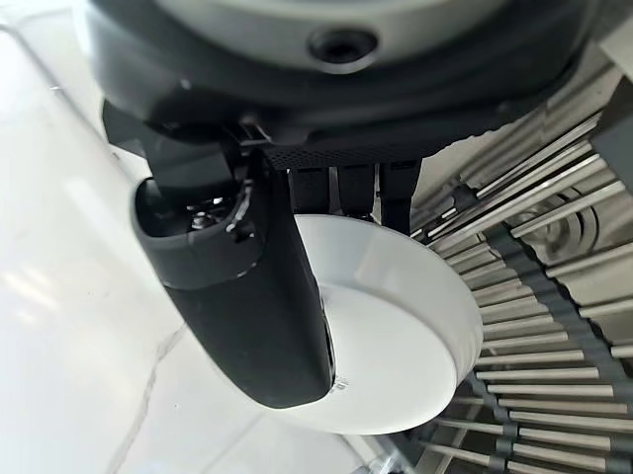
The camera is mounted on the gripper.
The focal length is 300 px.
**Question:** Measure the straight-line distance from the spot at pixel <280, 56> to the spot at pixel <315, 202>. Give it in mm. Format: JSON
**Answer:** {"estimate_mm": 100}

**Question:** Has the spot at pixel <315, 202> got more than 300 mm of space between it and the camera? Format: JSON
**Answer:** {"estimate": false}

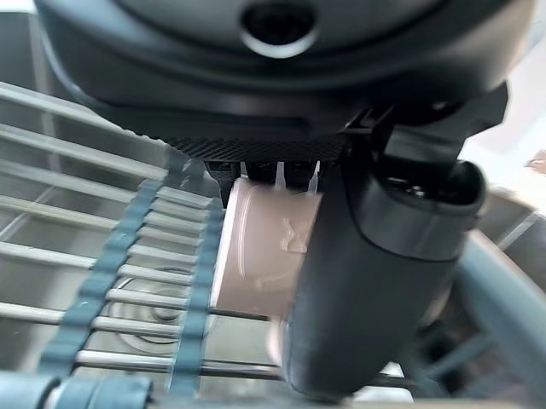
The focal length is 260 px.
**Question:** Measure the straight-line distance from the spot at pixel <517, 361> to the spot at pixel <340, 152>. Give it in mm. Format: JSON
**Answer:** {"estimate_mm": 105}

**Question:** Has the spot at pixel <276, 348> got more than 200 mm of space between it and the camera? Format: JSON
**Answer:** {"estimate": false}

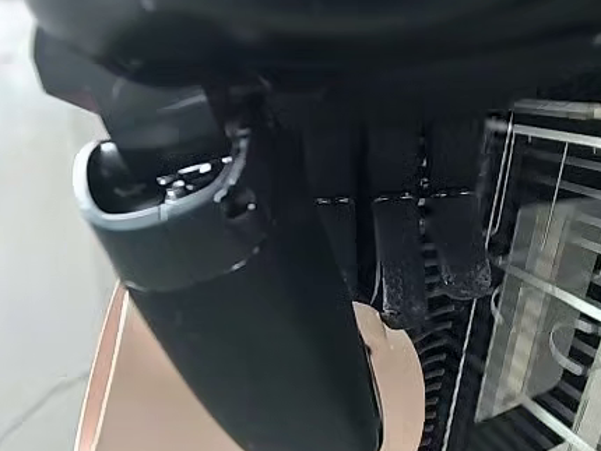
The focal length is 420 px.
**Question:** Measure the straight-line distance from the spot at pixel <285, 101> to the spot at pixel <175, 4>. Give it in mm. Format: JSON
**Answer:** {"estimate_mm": 20}

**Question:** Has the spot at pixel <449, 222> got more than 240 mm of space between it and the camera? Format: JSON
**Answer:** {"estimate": false}

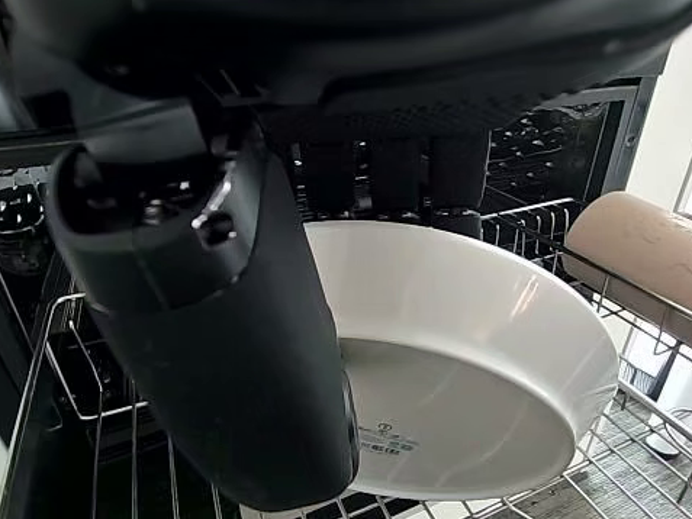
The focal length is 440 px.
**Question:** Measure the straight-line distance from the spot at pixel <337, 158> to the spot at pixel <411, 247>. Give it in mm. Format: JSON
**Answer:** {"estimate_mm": 36}

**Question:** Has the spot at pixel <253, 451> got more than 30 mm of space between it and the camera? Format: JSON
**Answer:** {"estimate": true}

